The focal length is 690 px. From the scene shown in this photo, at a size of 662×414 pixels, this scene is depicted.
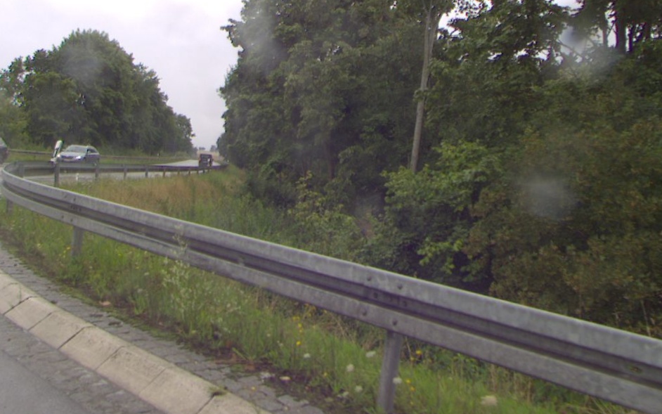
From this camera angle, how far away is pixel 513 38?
40.6ft

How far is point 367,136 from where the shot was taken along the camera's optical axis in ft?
102

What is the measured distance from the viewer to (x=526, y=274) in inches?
338

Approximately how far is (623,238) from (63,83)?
243 ft

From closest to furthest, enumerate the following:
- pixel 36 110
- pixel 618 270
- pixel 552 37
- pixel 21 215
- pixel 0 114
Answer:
pixel 618 270 → pixel 21 215 → pixel 552 37 → pixel 0 114 → pixel 36 110

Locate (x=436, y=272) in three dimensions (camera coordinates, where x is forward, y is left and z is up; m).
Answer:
(11.11, -1.63, -0.98)

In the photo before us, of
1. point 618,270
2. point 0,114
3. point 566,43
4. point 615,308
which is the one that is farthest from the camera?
point 0,114

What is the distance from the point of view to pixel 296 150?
1269 inches

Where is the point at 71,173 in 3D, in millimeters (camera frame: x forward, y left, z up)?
(18874, 7247, 903)

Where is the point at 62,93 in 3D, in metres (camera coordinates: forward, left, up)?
(74.58, 29.82, 12.18)

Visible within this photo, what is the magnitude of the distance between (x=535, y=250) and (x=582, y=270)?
1042 mm

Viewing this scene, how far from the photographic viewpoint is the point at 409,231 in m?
11.1

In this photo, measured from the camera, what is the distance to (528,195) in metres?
9.45

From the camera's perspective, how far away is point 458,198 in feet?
34.4

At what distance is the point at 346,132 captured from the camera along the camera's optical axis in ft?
122

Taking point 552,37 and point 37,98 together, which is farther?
point 37,98

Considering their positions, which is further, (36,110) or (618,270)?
(36,110)

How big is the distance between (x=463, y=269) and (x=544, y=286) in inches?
94.1

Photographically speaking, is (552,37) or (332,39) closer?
(552,37)

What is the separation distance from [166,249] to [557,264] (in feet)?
15.9

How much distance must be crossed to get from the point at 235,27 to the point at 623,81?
117 feet

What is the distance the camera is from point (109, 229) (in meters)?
6.11

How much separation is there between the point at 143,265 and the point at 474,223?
5.82 meters
